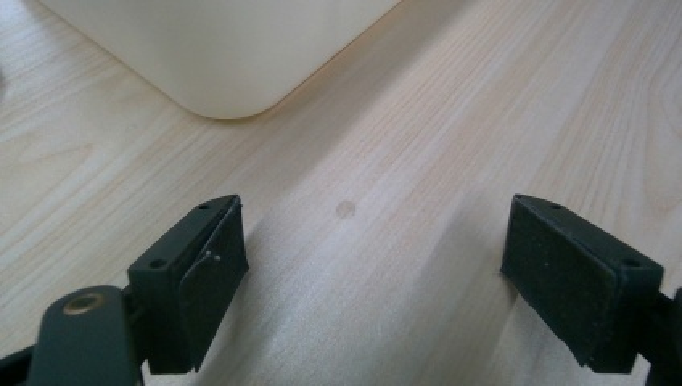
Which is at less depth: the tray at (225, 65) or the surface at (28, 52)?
The tray at (225, 65)

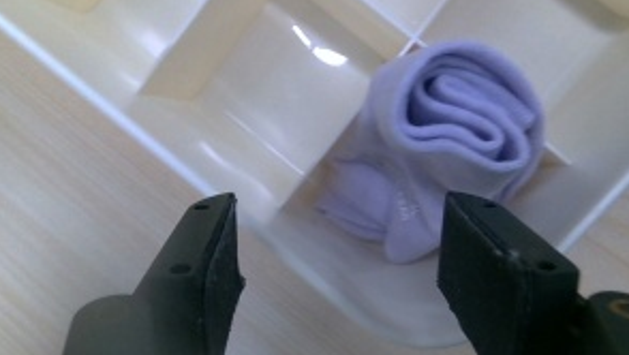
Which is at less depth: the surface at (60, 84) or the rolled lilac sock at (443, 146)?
The rolled lilac sock at (443, 146)

